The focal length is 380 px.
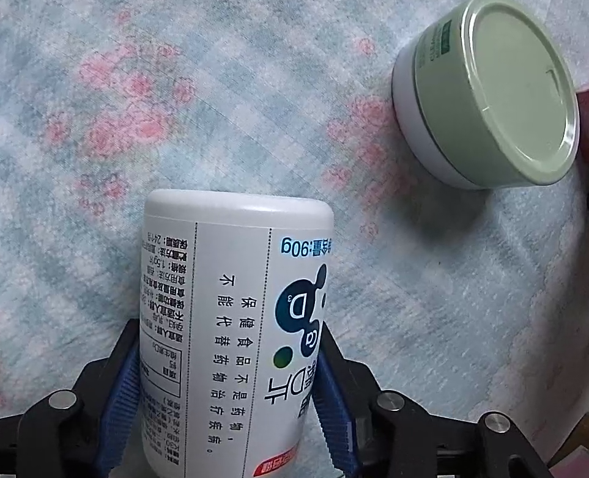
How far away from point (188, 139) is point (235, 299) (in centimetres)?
6.1

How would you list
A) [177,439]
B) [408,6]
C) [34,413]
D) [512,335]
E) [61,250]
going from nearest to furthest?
[34,413] < [177,439] < [61,250] < [408,6] < [512,335]

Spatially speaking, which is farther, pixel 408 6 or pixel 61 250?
pixel 408 6

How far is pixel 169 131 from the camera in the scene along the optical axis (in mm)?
110

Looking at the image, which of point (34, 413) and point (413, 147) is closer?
point (34, 413)

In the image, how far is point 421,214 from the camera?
136 millimetres

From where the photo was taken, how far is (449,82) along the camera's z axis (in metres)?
0.101

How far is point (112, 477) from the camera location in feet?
0.375

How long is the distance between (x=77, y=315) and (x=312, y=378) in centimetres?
7.7

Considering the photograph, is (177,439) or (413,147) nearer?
(177,439)

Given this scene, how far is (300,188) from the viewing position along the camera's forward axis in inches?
4.83

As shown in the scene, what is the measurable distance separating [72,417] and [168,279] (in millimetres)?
38

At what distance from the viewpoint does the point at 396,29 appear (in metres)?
0.128

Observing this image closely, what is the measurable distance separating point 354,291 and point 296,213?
0.204 ft

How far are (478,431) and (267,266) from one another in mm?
62

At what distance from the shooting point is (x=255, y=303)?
0.075 metres

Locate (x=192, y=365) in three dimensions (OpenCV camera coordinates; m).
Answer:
(-0.021, 0.028, 0.076)

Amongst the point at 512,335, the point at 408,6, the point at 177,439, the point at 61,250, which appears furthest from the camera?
the point at 512,335

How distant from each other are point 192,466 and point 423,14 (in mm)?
177

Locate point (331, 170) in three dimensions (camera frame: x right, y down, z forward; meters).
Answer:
(0.013, -0.023, 0.125)

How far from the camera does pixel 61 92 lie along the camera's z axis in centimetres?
9.8

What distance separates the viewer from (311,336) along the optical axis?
8.6 cm

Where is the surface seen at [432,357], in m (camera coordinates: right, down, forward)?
(0.059, 0.049, 0.144)
